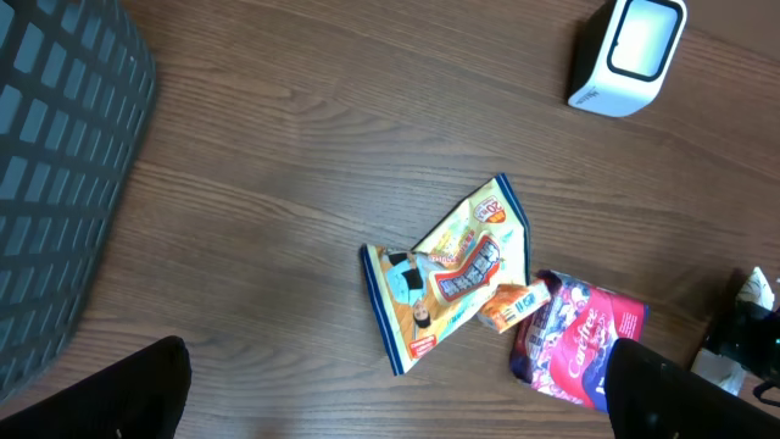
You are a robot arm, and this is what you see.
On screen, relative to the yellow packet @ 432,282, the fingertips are lower.
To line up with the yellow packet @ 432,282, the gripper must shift right.
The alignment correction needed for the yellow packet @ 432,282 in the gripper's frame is 0.042 metres right and 0.171 metres down.
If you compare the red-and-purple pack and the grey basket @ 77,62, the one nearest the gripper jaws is the grey basket.
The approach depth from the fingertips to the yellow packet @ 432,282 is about 0.278 metres.
